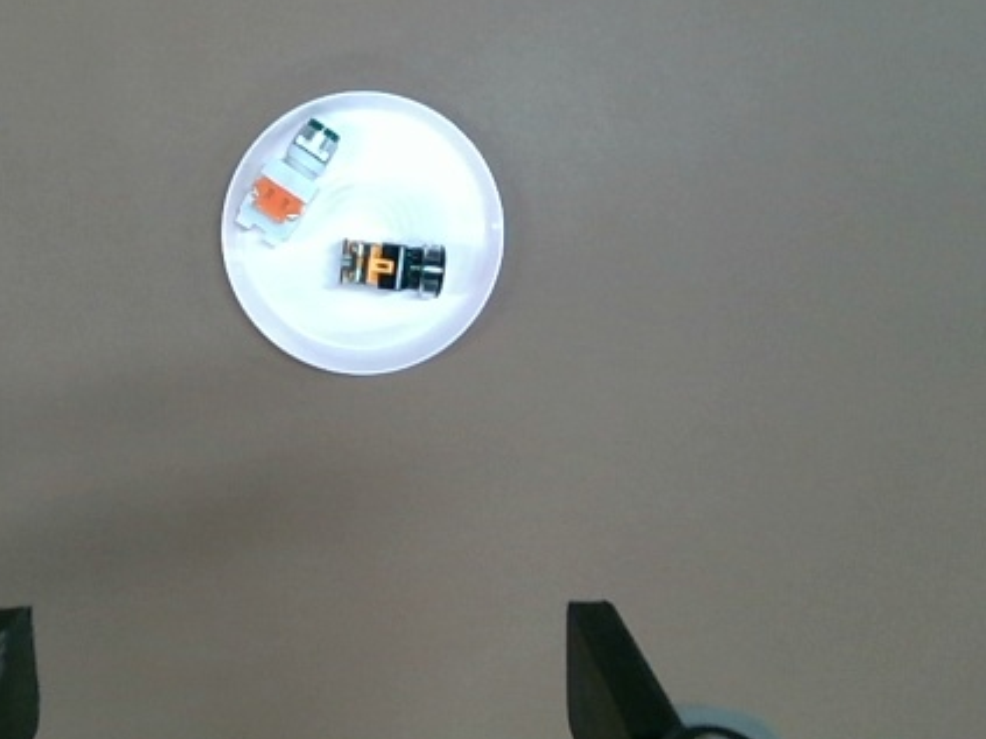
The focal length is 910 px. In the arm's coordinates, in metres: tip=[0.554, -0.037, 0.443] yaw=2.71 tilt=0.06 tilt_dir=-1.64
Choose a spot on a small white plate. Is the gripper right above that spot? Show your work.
Small white plate: at (378, 341)
Going straight down, the gripper lands at: (352, 343)
Offset right in the image ≈ 0.017 m
Offset up in the image ≈ 0.001 m
Image right, in the arm's axes = (cos(yaw), sin(yaw)) = (cos(2.71), sin(2.71)) = (-0.908, 0.418)
Image up, in the arm's axes = (-sin(yaw), cos(yaw)) = (-0.418, -0.908)
Move = offset right × image right + offset up × image up = 0.017 × (-0.908, 0.418) + 0.001 × (-0.418, -0.908) = (-0.016, 0.006) m
Goal = tip + move = (0.554, -0.037) + (-0.016, 0.006) = (0.538, -0.031) m
Distance to move = √((-0.016)² + 0.006²) = 0.017 m
Lined up (within 0.02 m)? 0.017 < 0.02, so yes
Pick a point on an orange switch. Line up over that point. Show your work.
Orange switch: at (390, 266)
Going straight down, the gripper lands at: (352, 343)
Offset right in the image ≈ 0.025 m
Offset up in the image ≈ 0.051 m
Image right, in the arm's axes = (cos(yaw), sin(yaw)) = (cos(2.71), sin(2.71)) = (-0.908, 0.418)
Image up, in the arm's axes = (-sin(yaw), cos(yaw)) = (-0.418, -0.908)
Move = offset right × image right + offset up × image up = 0.025 × (-0.908, 0.418) + 0.051 × (-0.418, -0.908) = (-0.044, -0.036) m
Goal = tip + move = (0.554, -0.037) + (-0.044, -0.036) = (0.510, -0.073) m
Distance to move = √((-0.044)² + (-0.036)²) = 0.057 m
Already lined up (within 0.02 m)? 0.057 ≥ 0.02, so no
